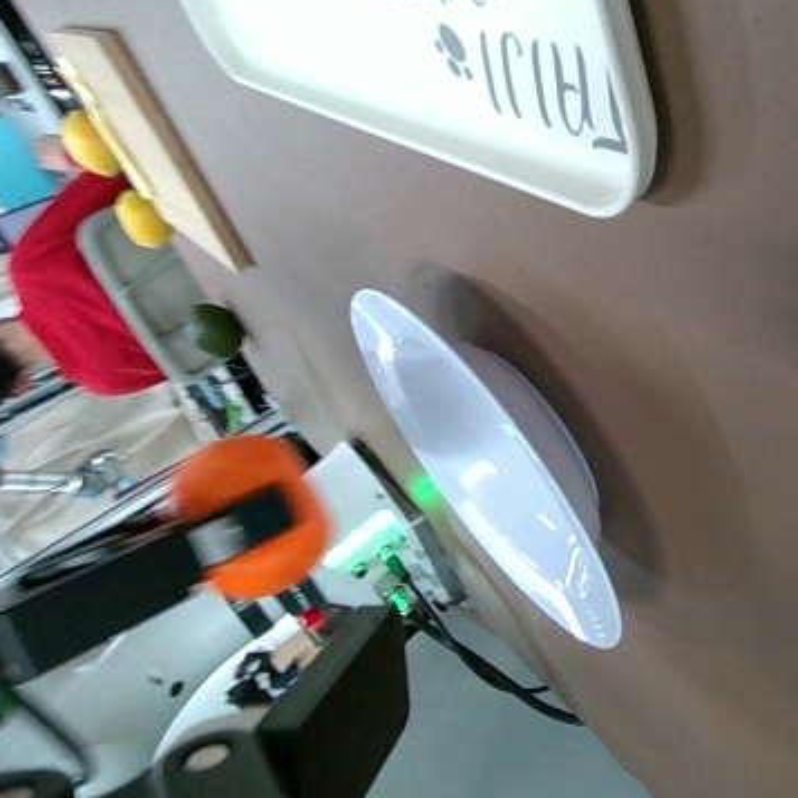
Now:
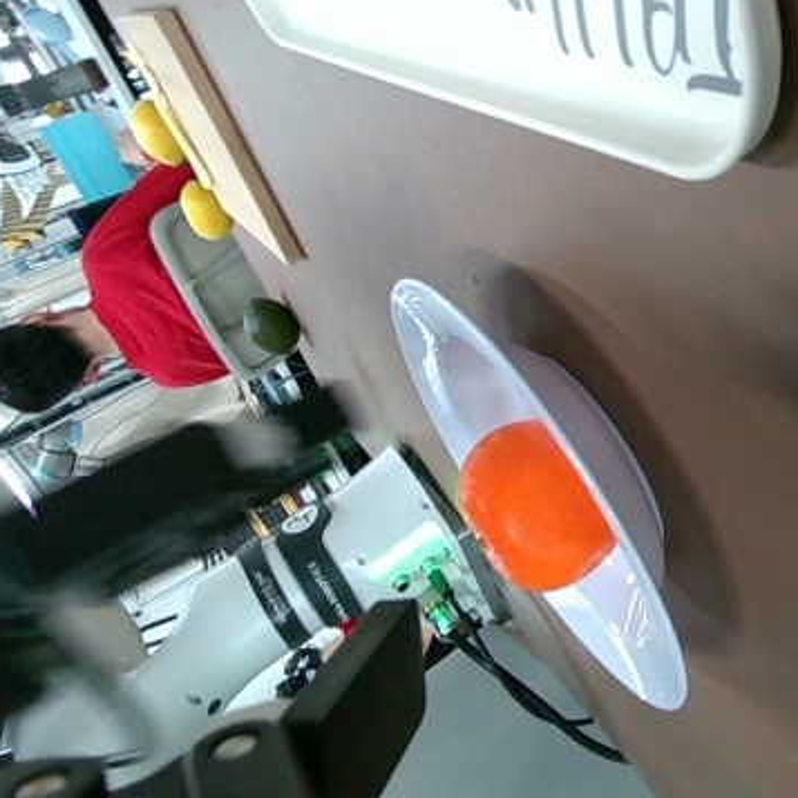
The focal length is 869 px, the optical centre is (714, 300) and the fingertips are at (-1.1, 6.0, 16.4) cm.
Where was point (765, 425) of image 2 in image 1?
[672, 403]
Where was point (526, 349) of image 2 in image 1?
[474, 346]
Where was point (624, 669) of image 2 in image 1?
[565, 616]
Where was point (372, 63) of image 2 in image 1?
[326, 105]
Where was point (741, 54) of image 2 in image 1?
[627, 126]
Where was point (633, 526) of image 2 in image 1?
[572, 494]
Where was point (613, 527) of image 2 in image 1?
[555, 495]
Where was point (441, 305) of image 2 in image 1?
[398, 311]
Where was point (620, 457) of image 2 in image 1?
[559, 436]
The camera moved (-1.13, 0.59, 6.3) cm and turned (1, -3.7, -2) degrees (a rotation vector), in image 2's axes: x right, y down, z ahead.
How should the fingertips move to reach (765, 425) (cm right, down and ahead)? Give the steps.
In image 1: (672, 403)
Lens distortion: small
Without the rotation = (672, 403) rotated by (-1, 3.7, 2) degrees = (724, 418)
Disparity in x = 724 - 765 = -41 px
Pixels from centre = 724 - 714 = 10 px
Depth = (focal length * move right - pixels from centre * move ahead) / disparity = (869 * (-1.13) - 10 * 6.3) / (-41) = (-981.97 - 63) / (-41) = -1044.97 / (-41) = 25.5 cm
Right of the camera = (x - centre x) * depth / focal length = (765 - 714) * 25.5 / 869 = 1.5 cm
Down from the camera = (y - centre y) * depth / focal length = (425 - 300) * 25.5 / 869 = 3.7 cm
From the fingertips = (right, down, depth) - fingertips = (1.5, 3.7, 25.5) - (-1.1, 6.0, 16.4) = (2.6, -2.3, 9.1) cm
Would the fingertips close on that exact spot? no
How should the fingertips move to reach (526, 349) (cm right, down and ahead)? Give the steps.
In image 1: (474, 346)
Lens distortion: small
Without the rotation = (474, 346) rotated by (-1, 3.7, 2) degrees = (532, 353)
Disparity in x = 532 - 526 = 6 px, too small to triangulate
Depth by eye ≈ 36.8 cm
Right of the camera = (x - centre x) * depth / focal length = (526 - 714) * 36.8 / 869 = -8.0 cm
Down from the camera = (y - centre y) * depth / focal length = (349 - 300) * 36.8 / 869 = 2.1 cm
From the fingertips = (right, down, depth) - fingertips = (-8.0, 2.1, 36.8) - (-1.1, 6.0, 16.4) = (-6.9, -3.9, 20.4) cm
Would the fingertips close on that exact spot? no
